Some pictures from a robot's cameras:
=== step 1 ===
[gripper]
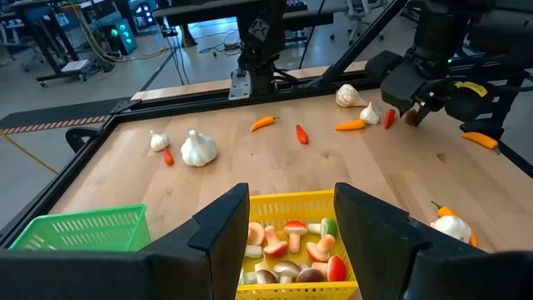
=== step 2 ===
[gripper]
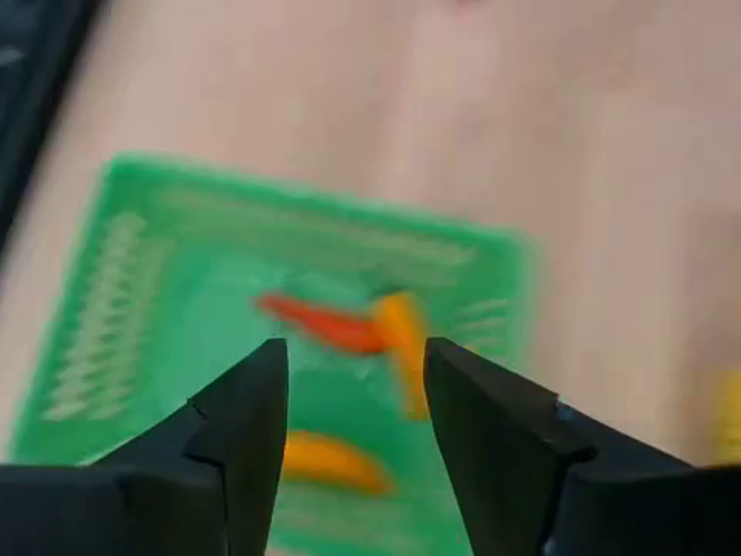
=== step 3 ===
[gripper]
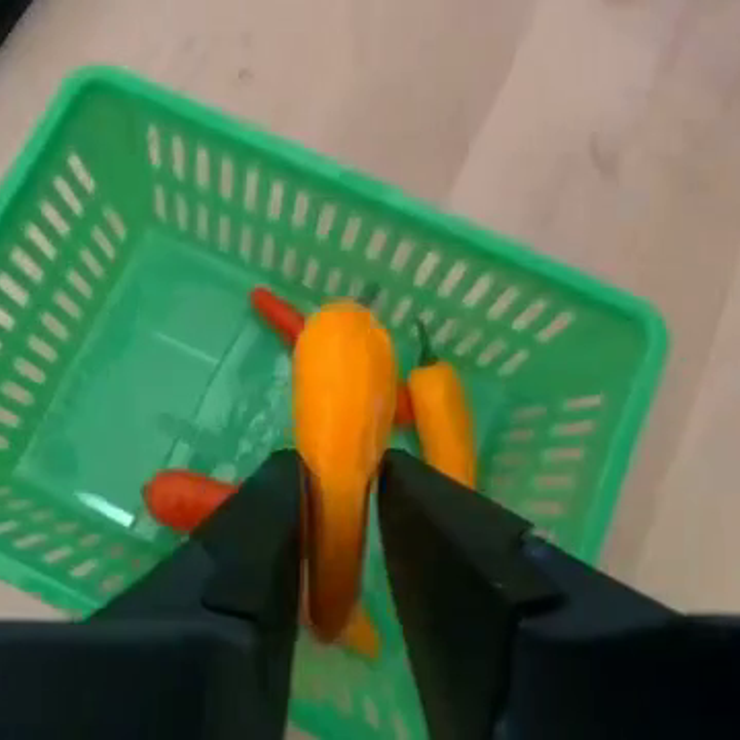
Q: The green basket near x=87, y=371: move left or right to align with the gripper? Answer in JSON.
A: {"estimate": "right"}
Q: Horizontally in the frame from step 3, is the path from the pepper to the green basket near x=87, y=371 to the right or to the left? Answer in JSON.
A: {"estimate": "left"}
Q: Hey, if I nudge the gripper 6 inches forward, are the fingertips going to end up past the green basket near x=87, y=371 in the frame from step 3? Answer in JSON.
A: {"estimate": true}
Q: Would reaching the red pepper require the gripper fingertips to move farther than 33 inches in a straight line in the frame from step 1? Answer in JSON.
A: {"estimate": false}
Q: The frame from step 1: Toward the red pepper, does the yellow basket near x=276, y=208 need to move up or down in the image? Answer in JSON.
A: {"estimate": "up"}
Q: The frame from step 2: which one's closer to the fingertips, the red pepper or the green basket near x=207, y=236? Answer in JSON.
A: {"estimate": "red pepper"}
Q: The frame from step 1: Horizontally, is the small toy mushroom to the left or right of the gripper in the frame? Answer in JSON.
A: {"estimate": "right"}
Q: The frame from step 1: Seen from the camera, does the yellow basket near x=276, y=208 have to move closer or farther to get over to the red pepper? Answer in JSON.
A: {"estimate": "farther"}
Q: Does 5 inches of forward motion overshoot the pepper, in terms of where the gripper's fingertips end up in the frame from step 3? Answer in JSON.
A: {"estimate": true}
